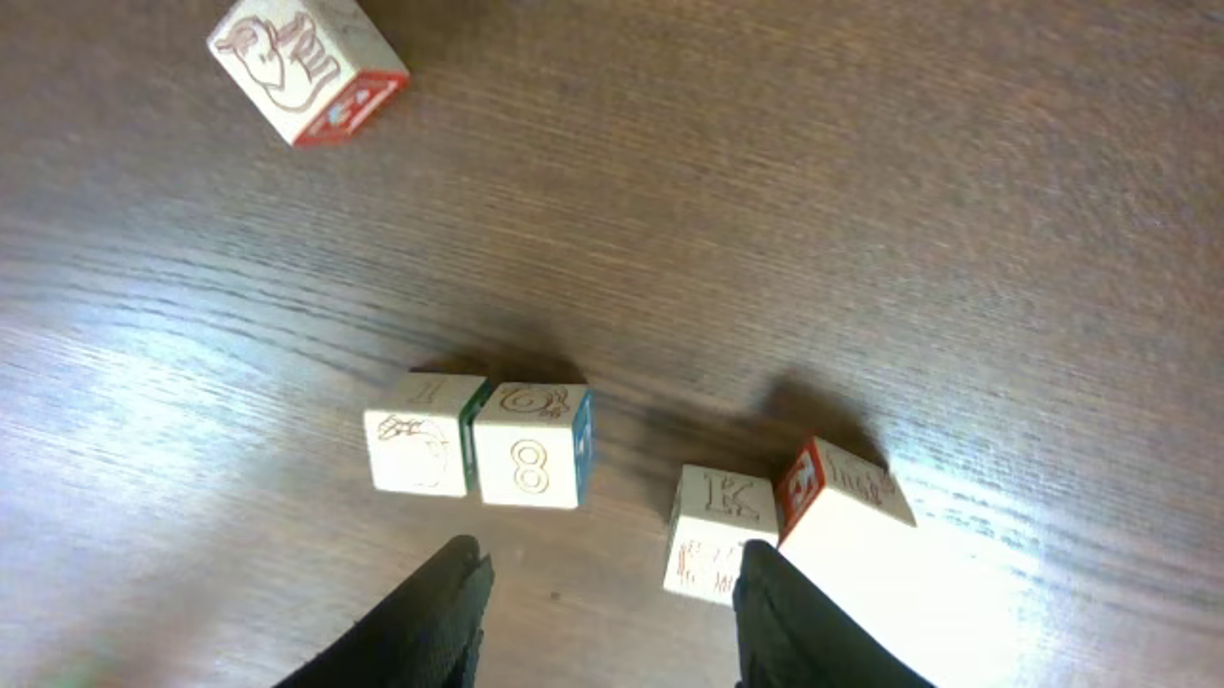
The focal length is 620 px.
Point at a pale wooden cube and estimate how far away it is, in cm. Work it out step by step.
Pixel: (417, 423)
Opposite edges: (419, 494), (428, 373)
Size in pixels = sqrt((428 - 419)^2 + (494 - 373)^2) = 121 px
Real size ≈ 4.0 cm
Distance = focal length * real size / size in pixels = 620 * 4.0 / 121 = 20.5 cm
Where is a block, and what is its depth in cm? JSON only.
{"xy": [312, 64], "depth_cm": 15.4}
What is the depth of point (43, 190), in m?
0.213
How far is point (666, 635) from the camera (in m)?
0.243
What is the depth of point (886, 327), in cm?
18.9
